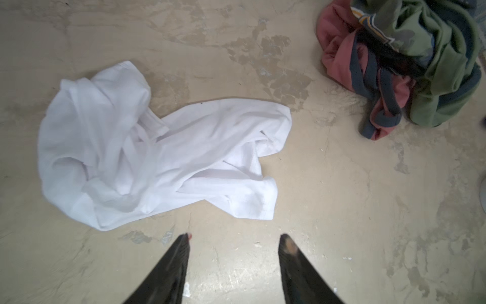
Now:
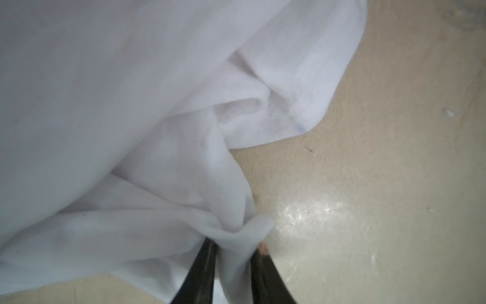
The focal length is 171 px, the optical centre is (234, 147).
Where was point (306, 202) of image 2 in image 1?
[280, 177]
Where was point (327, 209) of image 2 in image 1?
[287, 180]
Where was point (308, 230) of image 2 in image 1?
[281, 188]
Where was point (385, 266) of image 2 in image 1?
[309, 204]
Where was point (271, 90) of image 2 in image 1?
[268, 138]
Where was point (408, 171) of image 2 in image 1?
[312, 168]
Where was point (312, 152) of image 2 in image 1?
[281, 159]
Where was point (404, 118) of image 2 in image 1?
[308, 150]
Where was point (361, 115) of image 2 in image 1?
[295, 148]
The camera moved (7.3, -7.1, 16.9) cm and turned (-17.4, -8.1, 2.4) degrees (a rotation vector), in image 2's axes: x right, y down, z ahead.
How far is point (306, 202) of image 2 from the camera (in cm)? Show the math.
Same point in image 1: (280, 177)
Lens distortion: small
Without the rotation = (280, 177) rotated by (17.4, 8.1, -2.4) degrees = (307, 122)
Disparity in y = 122 - 202 = -80 px
Pixels from centre = 122 - 147 = -25 px
Depth = (focal length · move down - pixels from centre · move ahead) / disparity = (171 · (-7.1) - (-25) · 16.9) / (-80) = (-1214.1 - (-422.5)) / (-80) = -791.6 / (-80) = 9.9 cm
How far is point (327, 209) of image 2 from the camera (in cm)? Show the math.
Same point in image 1: (287, 180)
Lens distortion: small
Without the rotation = (287, 180) rotated by (17.4, 8.1, -2.4) degrees = (315, 125)
Disparity in y = 125 - 209 = -84 px
Pixels from centre = 125 - 147 = -22 px
Depth = (focal length · move down - pixels from centre · move ahead) / disparity = (171 · (-7.1) - (-22) · 16.9) / (-84) = (-1214.1 - (-371.8)) / (-84) = -842.3 / (-84) = 10.0 cm
